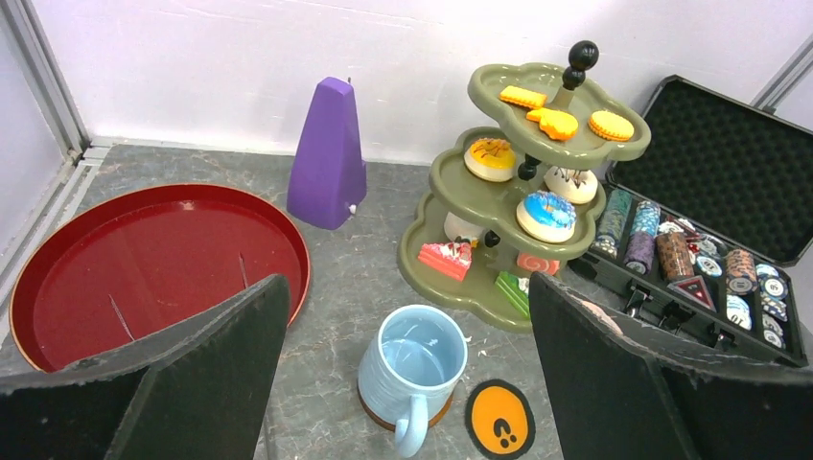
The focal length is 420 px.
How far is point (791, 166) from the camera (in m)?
0.666
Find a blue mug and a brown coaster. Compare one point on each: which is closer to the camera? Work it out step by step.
Blue mug: pixel (416, 356), depth: about 47.6 cm
Brown coaster: pixel (384, 425), depth: about 42.5 cm
Compare the depths: 42.5 < 47.6
Closer: brown coaster
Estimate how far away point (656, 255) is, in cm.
63.4
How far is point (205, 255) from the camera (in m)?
0.531
